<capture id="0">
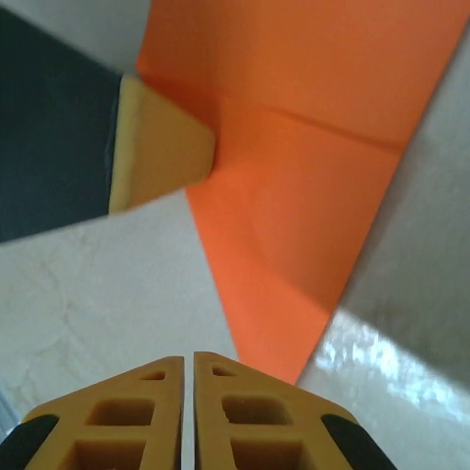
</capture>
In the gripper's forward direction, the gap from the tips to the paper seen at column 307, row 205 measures 3.2 centimetres.
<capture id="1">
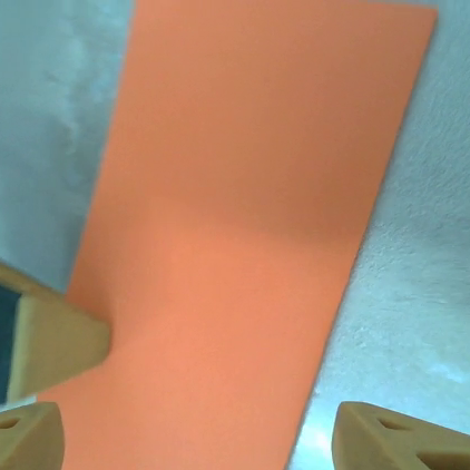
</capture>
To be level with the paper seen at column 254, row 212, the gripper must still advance 7.4 centimetres.
